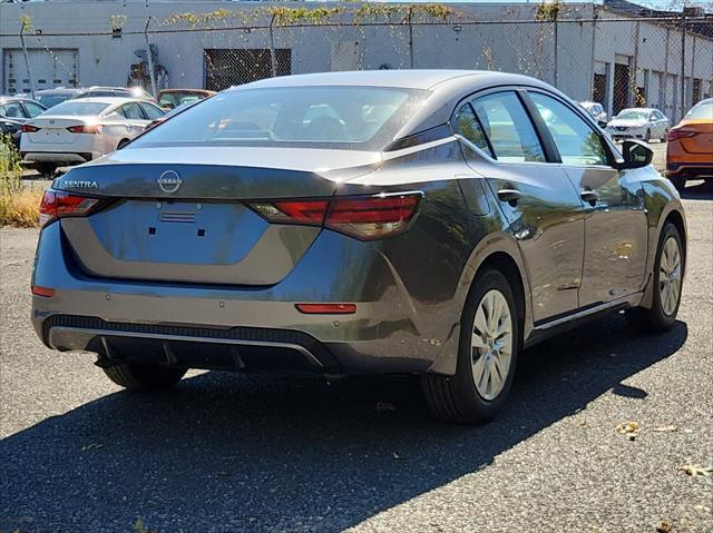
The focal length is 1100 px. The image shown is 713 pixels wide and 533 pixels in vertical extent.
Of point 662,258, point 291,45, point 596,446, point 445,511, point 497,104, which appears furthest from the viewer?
point 291,45

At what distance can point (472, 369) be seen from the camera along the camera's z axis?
477 cm

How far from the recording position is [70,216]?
4.63 meters

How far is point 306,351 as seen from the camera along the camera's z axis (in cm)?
424

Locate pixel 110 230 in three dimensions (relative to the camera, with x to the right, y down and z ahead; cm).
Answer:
(-101, -15, 453)

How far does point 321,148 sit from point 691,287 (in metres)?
4.96

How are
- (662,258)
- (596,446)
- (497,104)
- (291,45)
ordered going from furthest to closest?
(291,45) > (662,258) > (497,104) > (596,446)

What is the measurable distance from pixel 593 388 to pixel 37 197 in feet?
32.4

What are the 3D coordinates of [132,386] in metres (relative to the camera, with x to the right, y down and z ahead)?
(-1.13, 0.60, 5.52)

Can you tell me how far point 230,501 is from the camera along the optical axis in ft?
13.1

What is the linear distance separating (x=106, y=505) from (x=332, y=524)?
2.82ft

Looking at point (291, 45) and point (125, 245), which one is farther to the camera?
point (291, 45)

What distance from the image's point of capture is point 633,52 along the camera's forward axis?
41.7 metres

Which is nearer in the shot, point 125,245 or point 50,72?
point 125,245

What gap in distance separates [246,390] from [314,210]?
1.71 m

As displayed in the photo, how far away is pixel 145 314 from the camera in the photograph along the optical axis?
14.4 feet

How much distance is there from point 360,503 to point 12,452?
1.62m

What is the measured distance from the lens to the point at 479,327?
482cm

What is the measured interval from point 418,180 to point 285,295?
2.46 ft

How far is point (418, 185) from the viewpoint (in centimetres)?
445

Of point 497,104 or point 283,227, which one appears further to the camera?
point 497,104

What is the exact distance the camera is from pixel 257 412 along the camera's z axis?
17.1 ft

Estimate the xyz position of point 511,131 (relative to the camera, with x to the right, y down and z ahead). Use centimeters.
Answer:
(78, -68, 553)
